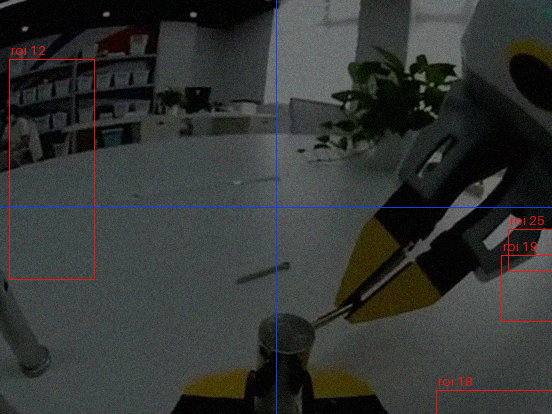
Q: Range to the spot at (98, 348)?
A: Somewhere near 0.132 m.
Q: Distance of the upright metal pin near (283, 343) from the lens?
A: Close to 0.087 m.
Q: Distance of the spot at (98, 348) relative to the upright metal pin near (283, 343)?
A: Close to 0.129 m.
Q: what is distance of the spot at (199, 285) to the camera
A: The depth is 0.206 m.
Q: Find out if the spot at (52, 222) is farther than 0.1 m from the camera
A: yep
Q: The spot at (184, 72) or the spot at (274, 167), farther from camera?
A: The spot at (184, 72), I'd say.
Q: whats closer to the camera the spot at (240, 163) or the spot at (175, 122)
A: That would be the spot at (240, 163).
